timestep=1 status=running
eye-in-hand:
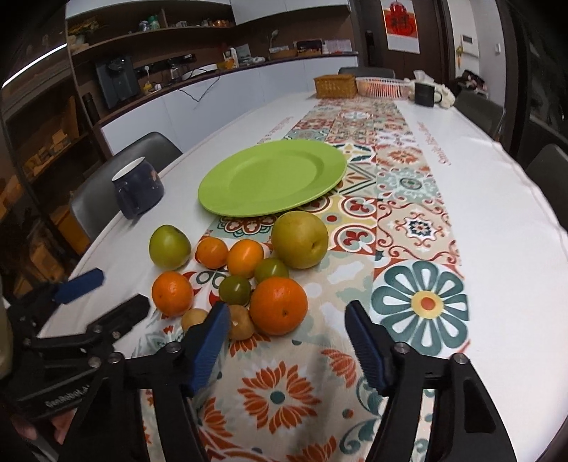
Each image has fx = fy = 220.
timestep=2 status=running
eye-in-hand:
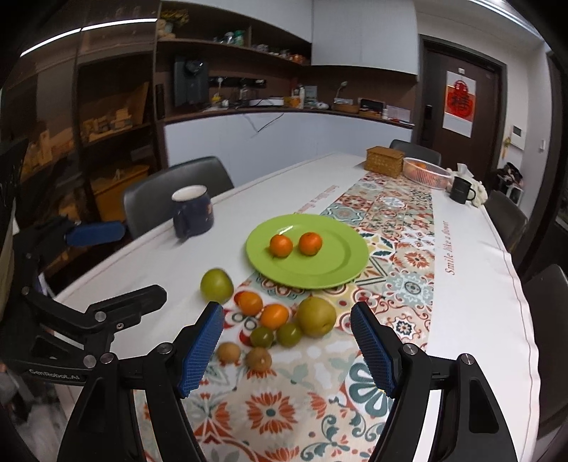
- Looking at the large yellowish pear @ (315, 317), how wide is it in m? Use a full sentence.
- Measured across, the large yellowish pear @ (315, 317) comes to 0.048 meters.
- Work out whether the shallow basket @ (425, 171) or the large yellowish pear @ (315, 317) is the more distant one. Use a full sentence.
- Comparing how far the shallow basket @ (425, 171) and the large yellowish pear @ (315, 317) are from the camera, the farther is the shallow basket.
